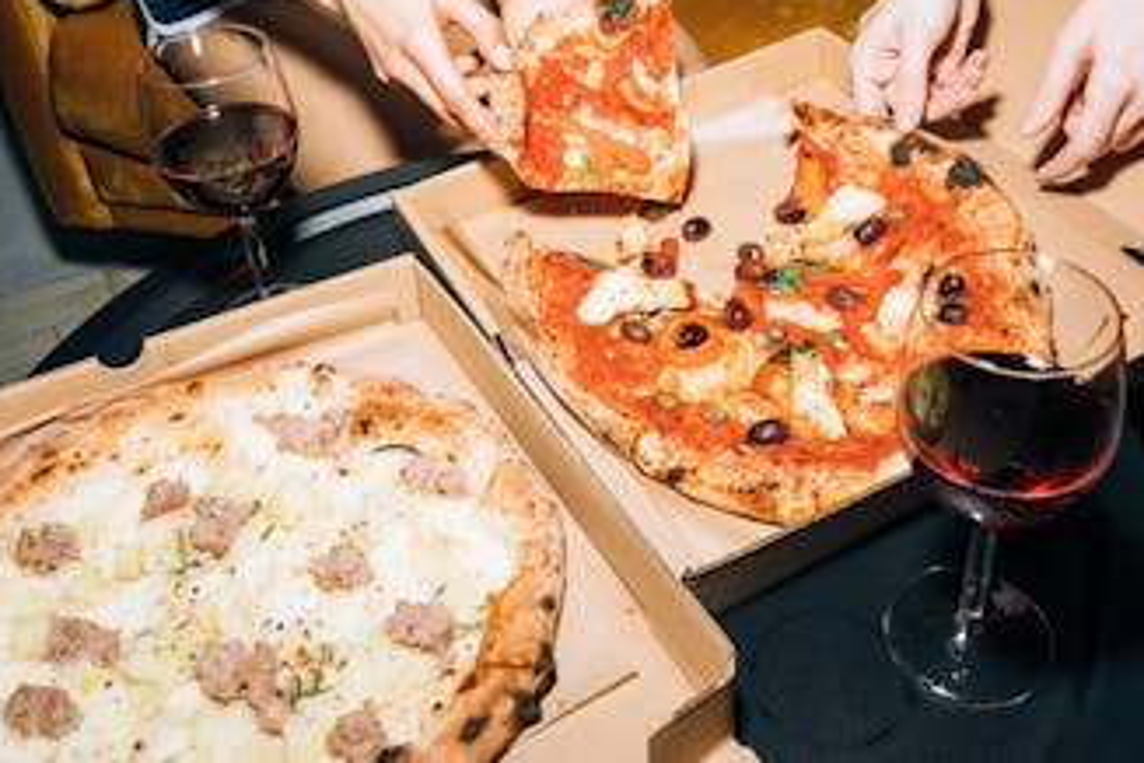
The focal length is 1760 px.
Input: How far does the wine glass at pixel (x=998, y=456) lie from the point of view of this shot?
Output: Its depth is about 62.3 centimetres.
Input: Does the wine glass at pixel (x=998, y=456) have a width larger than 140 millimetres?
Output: no
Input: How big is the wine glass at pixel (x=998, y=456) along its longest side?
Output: That's around 16.6 centimetres.
